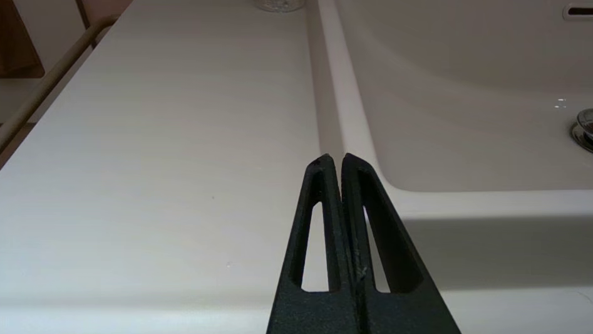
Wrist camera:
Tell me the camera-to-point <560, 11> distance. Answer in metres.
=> 0.447 m.
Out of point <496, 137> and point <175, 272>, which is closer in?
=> Point <175, 272>.
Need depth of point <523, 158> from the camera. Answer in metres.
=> 0.390 m.
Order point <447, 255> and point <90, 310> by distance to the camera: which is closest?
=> Point <447, 255>.
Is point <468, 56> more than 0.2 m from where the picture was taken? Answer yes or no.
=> Yes.
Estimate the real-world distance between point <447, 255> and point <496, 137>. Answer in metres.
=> 0.291 m.
